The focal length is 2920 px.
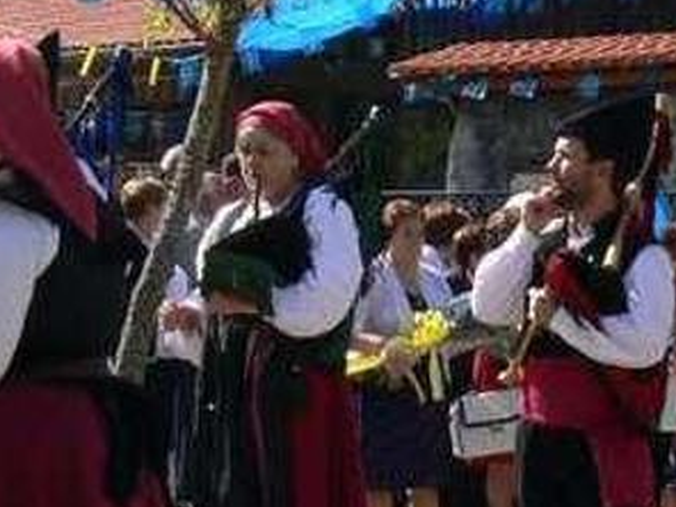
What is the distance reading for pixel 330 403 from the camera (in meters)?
9.29

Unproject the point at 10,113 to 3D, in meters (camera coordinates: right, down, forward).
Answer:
(-0.70, -0.30, 6.38)

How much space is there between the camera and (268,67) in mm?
34343

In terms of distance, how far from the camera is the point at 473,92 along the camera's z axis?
33328 millimetres

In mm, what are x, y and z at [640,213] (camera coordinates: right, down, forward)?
(917, -120, 8829)

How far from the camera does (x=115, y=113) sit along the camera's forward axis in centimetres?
1783

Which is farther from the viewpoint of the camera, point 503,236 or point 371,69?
point 371,69

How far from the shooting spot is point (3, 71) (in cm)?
644

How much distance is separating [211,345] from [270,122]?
744 mm

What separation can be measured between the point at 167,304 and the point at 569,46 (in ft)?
72.5

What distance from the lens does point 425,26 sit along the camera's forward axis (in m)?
35.3

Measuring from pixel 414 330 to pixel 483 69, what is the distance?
71.6ft

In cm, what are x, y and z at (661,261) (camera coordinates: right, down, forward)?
(98, 3, 887)

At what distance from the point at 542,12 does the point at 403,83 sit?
1838 mm

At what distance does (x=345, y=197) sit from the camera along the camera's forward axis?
31.2 feet

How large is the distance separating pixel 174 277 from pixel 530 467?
13.2 ft

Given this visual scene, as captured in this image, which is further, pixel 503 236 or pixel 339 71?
pixel 339 71

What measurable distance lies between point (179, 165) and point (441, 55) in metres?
22.9

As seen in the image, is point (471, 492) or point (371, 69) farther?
point (371, 69)

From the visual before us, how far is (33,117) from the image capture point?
6.41 meters

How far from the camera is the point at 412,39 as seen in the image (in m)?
35.4
